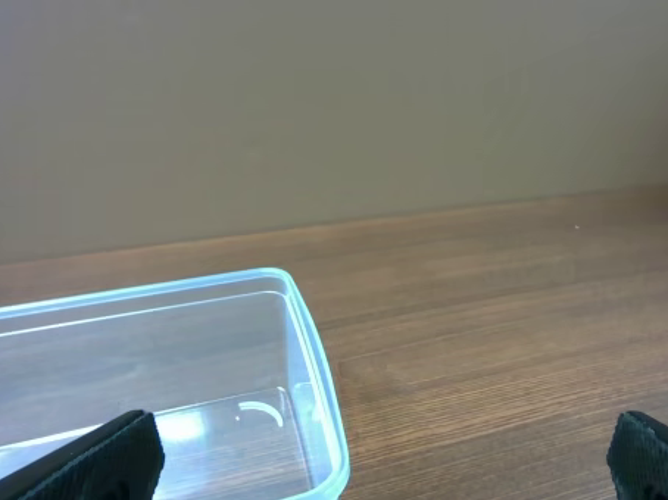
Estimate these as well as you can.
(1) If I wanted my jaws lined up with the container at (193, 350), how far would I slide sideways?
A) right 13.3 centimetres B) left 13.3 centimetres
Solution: B) left 13.3 centimetres
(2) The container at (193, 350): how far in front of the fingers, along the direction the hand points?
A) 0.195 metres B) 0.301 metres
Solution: A) 0.195 metres
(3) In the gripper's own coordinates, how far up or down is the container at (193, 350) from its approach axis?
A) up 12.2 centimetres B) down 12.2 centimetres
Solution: B) down 12.2 centimetres
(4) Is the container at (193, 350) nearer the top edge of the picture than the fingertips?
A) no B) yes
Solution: B) yes
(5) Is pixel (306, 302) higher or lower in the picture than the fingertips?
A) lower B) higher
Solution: B) higher
